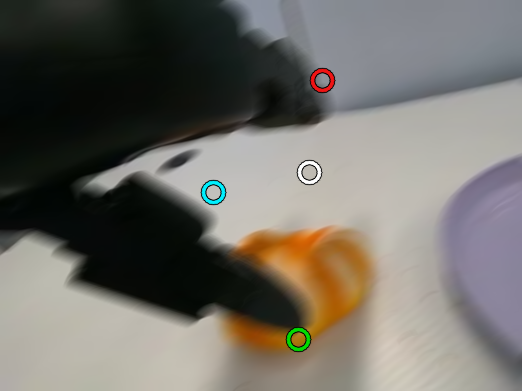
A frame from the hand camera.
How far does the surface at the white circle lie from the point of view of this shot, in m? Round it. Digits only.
0.37

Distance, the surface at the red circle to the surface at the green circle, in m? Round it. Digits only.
0.37

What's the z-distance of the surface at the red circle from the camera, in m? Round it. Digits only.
0.45

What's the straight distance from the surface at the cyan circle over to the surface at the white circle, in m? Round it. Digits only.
0.13

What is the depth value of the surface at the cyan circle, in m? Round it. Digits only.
0.41

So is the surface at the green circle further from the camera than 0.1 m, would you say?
yep

